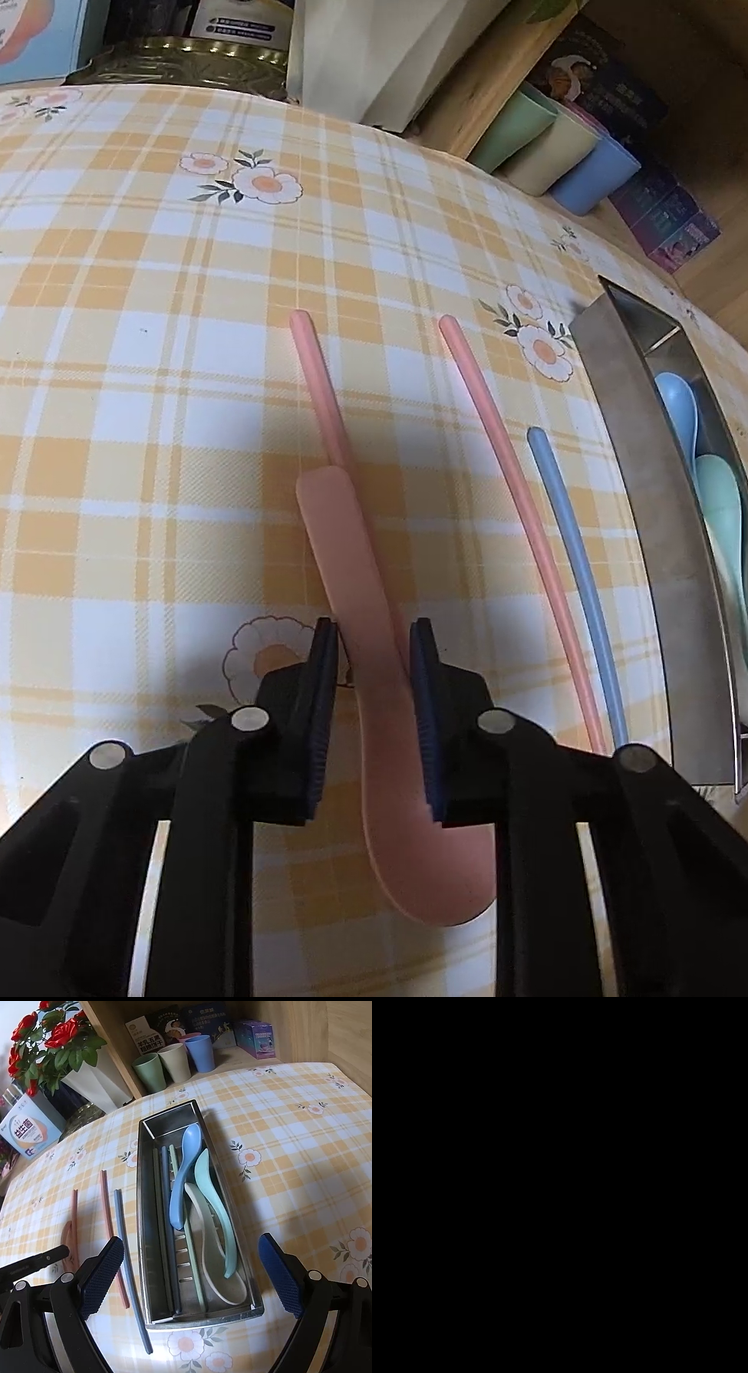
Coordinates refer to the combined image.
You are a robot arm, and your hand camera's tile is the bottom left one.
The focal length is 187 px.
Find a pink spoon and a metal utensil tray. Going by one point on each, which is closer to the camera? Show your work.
Pink spoon: pixel (67, 1231), depth ≈ 26.3 cm
Metal utensil tray: pixel (144, 1218), depth ≈ 18.6 cm
Compare the depths: 18.6 < 26.3
Closer: metal utensil tray
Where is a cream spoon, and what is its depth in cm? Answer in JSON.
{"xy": [213, 1254], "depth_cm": 16.4}
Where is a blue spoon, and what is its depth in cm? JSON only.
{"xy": [184, 1170], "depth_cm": 22.4}
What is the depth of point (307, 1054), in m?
0.313
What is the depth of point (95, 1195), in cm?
28.2
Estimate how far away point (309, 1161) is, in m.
0.201
